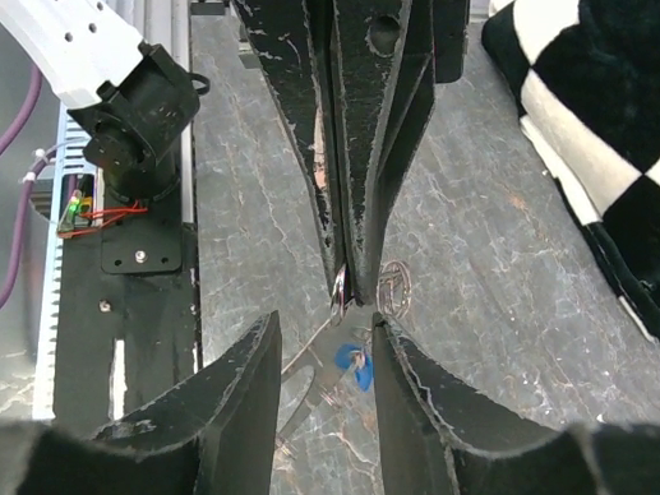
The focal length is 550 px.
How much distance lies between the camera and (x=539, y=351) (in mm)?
513

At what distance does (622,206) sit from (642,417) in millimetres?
200

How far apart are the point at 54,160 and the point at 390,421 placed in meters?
0.52

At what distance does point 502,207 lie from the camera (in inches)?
22.86

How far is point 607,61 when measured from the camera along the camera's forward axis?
51.4cm

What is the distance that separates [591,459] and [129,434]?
2.31 inches

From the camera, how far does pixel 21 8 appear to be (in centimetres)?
34.7

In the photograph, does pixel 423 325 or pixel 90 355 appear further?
pixel 423 325

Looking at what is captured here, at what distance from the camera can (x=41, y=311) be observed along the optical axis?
46.2 cm

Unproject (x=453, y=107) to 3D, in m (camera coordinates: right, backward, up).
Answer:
(0.141, -0.632, 0.159)

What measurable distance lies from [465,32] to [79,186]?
0.44 metres

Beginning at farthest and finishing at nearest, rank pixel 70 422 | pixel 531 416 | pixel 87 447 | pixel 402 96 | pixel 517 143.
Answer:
pixel 517 143
pixel 531 416
pixel 70 422
pixel 402 96
pixel 87 447

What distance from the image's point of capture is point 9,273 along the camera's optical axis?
1.536 feet

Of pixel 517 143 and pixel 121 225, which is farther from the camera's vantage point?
pixel 517 143

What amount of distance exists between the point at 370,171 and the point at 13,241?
43.9 cm

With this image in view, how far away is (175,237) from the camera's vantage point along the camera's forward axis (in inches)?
19.76

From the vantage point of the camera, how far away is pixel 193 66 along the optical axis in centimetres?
60.7

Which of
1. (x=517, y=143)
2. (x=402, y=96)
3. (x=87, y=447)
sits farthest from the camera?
(x=517, y=143)

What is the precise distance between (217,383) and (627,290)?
0.55 metres

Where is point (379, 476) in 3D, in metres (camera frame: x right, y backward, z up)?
(0.041, -0.444, -0.187)

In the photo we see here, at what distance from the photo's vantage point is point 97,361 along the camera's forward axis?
1.475ft

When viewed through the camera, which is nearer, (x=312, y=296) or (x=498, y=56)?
(x=312, y=296)

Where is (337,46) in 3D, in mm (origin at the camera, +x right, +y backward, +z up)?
(2, -137, 49)
